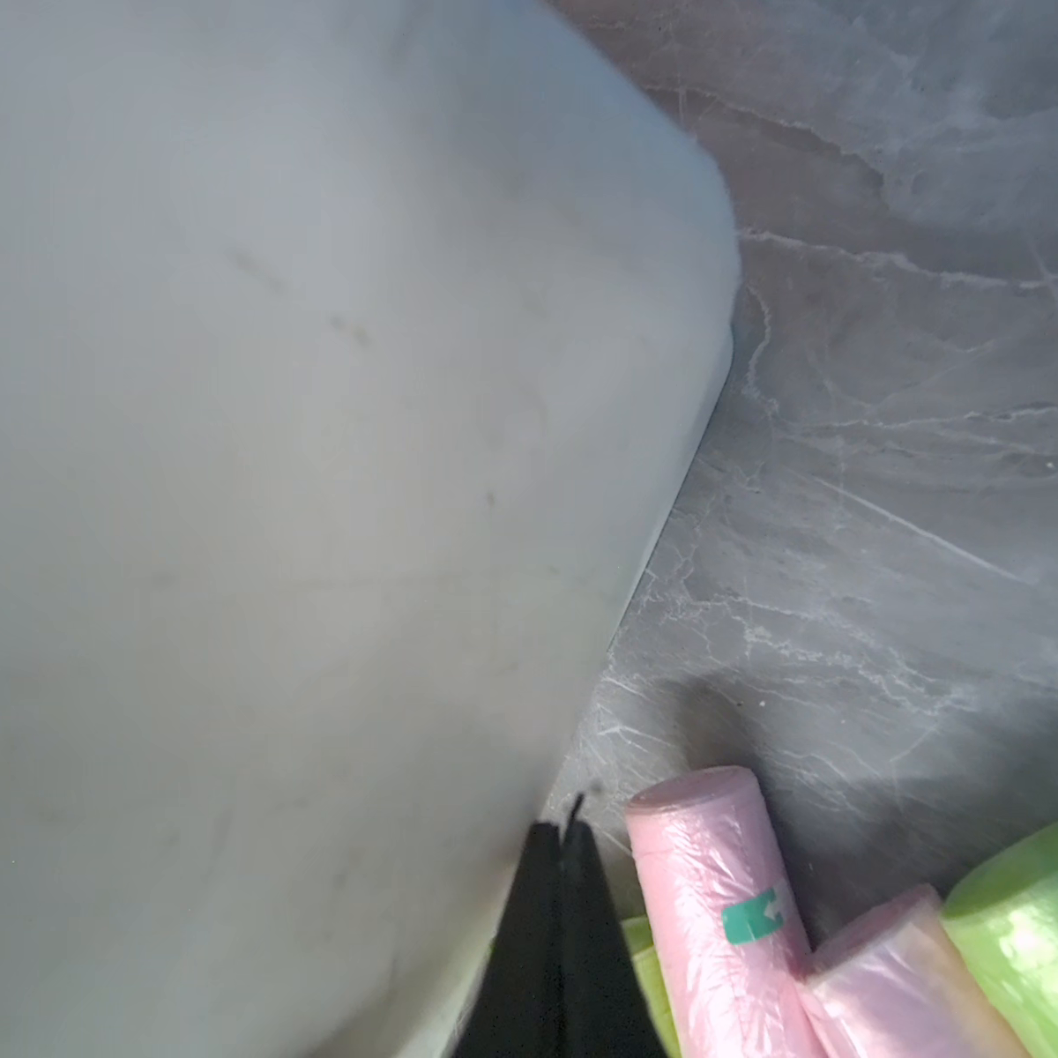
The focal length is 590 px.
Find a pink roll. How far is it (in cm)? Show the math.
Location: (707, 853)
Edges: (656, 940), (795, 906)
Span in the image = √((795 − 656)² + (940 − 906)²) = 143 px
True span ≈ 4.6 cm
Depth = focal length × true span ÷ span in the image = 590 × 4.6 ÷ 143 = 19.0 cm
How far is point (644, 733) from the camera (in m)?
0.263
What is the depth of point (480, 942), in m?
0.102
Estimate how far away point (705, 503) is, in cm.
24.7
